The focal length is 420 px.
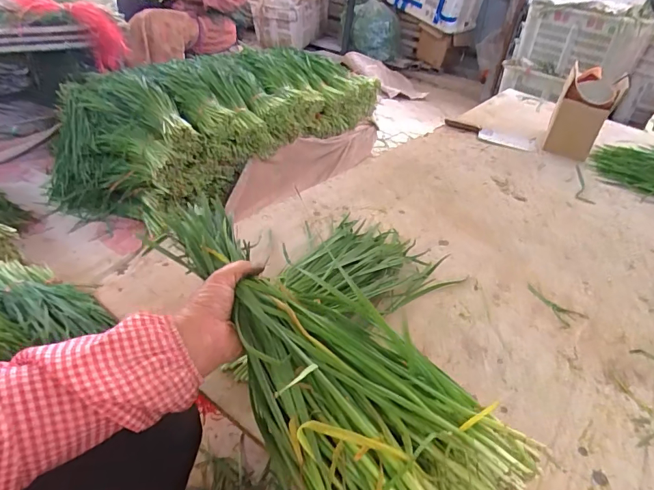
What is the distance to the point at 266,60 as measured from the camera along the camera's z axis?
62.03 inches

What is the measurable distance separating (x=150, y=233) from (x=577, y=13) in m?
2.295

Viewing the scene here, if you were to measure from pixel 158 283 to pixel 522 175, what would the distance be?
0.942 metres

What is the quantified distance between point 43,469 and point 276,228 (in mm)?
557

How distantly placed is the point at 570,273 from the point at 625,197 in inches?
17.97

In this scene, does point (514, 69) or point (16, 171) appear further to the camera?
point (514, 69)

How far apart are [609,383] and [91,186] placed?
4.709ft

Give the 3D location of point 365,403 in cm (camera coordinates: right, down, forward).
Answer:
(3.0, 12.3, 32.5)

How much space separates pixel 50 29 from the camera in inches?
59.51

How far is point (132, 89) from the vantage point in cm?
132.4

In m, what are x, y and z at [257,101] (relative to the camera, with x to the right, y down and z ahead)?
(-0.231, -0.479, 1.441)

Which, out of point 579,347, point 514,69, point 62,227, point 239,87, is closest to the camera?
point 579,347

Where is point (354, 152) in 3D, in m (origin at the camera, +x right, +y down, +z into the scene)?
(0.123, -0.406, 1.881)

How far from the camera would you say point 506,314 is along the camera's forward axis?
2.256 ft

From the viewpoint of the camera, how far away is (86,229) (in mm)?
1335

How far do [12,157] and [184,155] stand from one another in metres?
0.788

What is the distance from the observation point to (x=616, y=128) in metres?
1.479

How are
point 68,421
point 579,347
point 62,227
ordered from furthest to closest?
point 62,227 > point 579,347 > point 68,421

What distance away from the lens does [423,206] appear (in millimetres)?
939

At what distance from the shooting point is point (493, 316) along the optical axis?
2.224 ft

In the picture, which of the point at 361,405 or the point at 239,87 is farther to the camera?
the point at 239,87

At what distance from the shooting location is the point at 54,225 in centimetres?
131.2

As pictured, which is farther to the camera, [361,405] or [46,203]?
[46,203]
